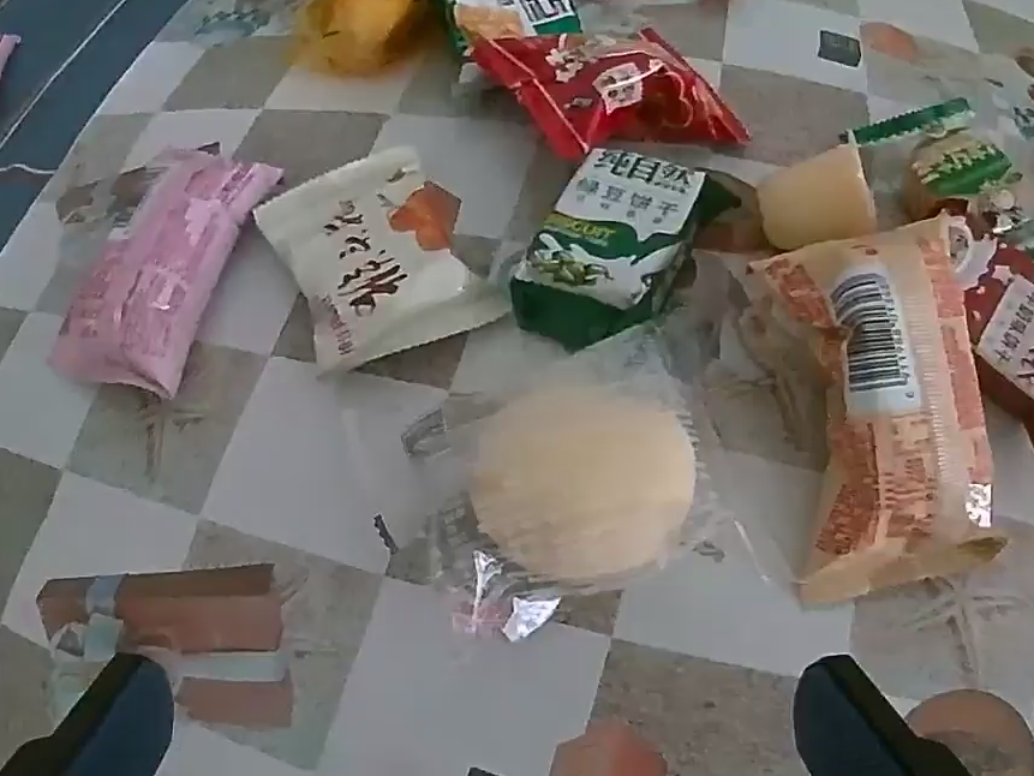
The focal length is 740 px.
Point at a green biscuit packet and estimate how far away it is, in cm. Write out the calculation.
Position in the image: (615, 244)
Opposite edges: (554, 206), (674, 293)
Size in the image = sqrt((674 - 554)^2 + (293 - 206)^2) = 148 px
Real size: about 5.2 cm
Distance = focal length * real size / size in the image = 740 * 5.2 / 148 = 26.0 cm
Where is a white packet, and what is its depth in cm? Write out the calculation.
Position in the image: (381, 256)
Opposite edges: (301, 295), (456, 227)
Size in the image = sqrt((456 - 301)^2 + (295 - 227)^2) = 169 px
Real size: about 6.2 cm
Distance = focal length * real size / size in the image = 740 * 6.2 / 169 = 27.1 cm
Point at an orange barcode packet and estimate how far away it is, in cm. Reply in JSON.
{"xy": [891, 400], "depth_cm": 18.4}
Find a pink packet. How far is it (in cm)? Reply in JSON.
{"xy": [165, 274], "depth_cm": 25.6}
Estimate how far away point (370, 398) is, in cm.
26.2
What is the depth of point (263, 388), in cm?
27.0
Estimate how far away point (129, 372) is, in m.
0.254
